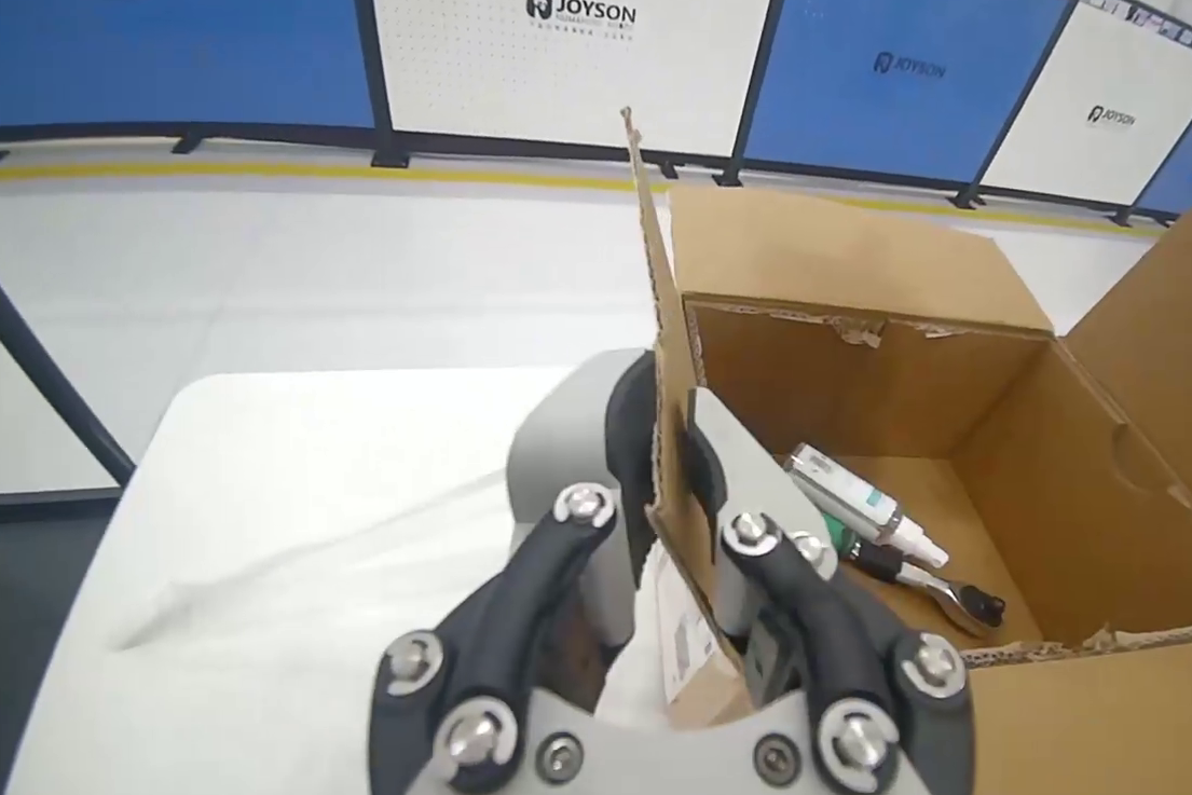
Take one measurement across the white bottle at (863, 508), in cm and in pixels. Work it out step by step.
Actual span ≈ 14.2 cm
Edge pixels: (788, 458), (945, 563)
Span in the image = sqrt((945 - 788)^2 + (563 - 458)^2) = 189 px
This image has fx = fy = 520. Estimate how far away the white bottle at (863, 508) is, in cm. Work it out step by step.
Depth = focal length * actual span / span in the image = 520 * 14.2 / 189 = 39.1 cm
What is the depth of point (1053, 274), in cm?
255.5
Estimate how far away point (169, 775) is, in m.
0.244
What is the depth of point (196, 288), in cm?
137.7
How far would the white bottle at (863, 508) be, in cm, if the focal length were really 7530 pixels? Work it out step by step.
Depth = focal length * actual span / span in the image = 7530 * 14.2 / 189 = 565.7 cm
